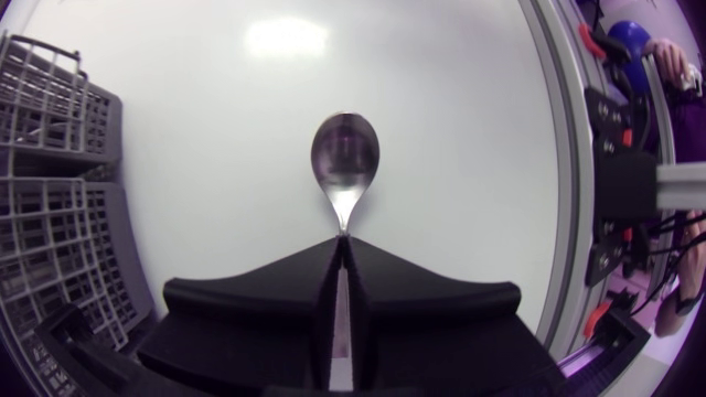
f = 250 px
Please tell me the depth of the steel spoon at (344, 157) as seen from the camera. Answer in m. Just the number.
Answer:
0.102
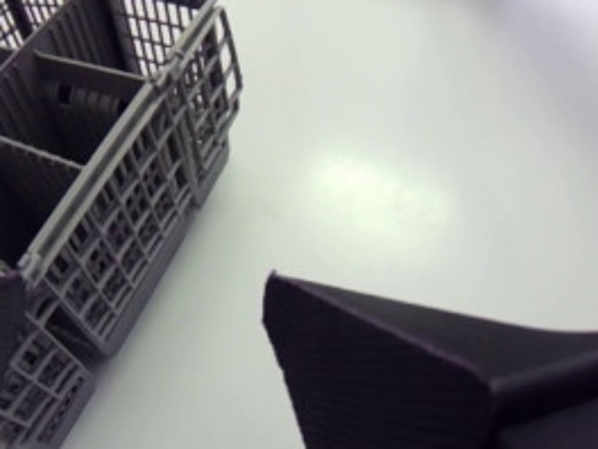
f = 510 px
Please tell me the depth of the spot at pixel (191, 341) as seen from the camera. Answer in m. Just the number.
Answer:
0.256
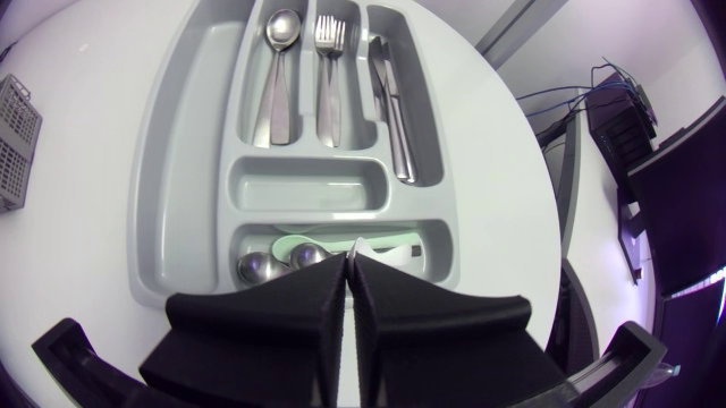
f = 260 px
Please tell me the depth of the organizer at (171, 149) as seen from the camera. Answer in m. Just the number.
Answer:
0.205
